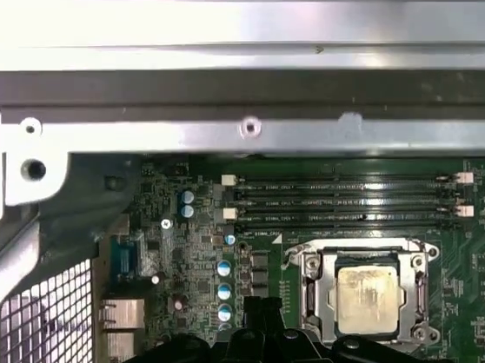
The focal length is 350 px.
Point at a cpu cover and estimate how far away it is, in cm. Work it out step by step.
Position in the image: (318, 300)
Edge pixels: (301, 295), (427, 295)
Size in the image = 427 - 301 = 126 px
Physical size ≈ 8.2 cm
Depth = focal length × physical size / size in the image = 350 × 8.2 / 126 = 22.8 cm
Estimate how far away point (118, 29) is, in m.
0.252
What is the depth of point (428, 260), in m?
0.228
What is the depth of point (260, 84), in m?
0.077
